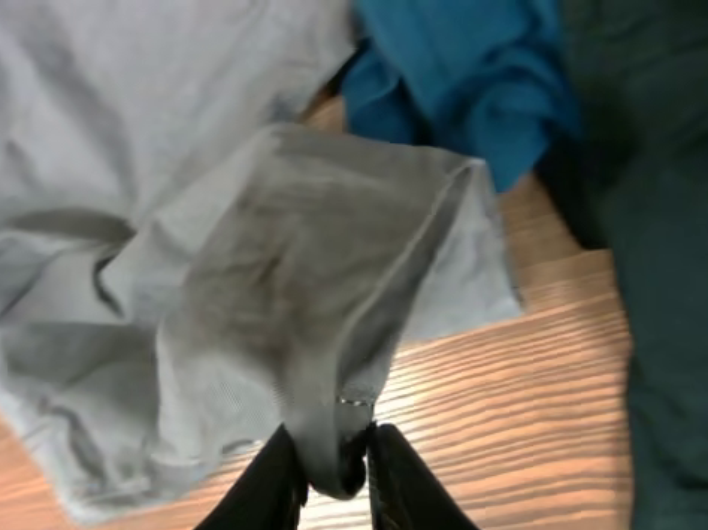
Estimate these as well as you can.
How far to go forward till I'm level with the grey fabric at pixel column 130, row 232 in centimetres? Number only.
23.8
Gripper pointing at the blue garment at pixel column 453, row 81 with under 4.1 cm of offset from its axis? True or false?
False
In the gripper frame, what's the up/down move from the current aim to the cloth at pixel column 695, row 170 in centimetres?
up by 2.4
Project the fingertip-to-blue garment at pixel column 453, row 81 vector onto the approach axis: how long is it in centimetres? Number only.
16.7
Left or right of the claw is the grey fabric at pixel column 130, row 232?
left
Is the target, the cloth at pixel column 695, row 170, left or right of where the fingers are?
right
